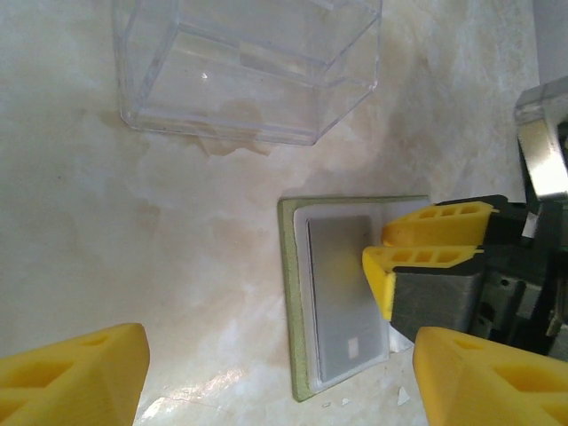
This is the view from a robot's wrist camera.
(1) Estimate how far from the lens the point at column 497, row 384 is.
Solution: 2.4 inches
(2) How do the point at column 346, row 222 and the point at column 498, row 350 compare, which is closer to the camera?
Solution: The point at column 498, row 350
(3) Estimate the true distance between the point at column 170, row 396 and the point at column 402, row 279.
Solution: 4.5 inches
(4) What is the true 3D distance from the point at column 497, row 384 to the point at column 498, row 350?
Solution: 0.6 inches
(5) Using depth, how far is the point at column 285, row 373 from the point at column 244, row 80?
Solution: 5.8 inches
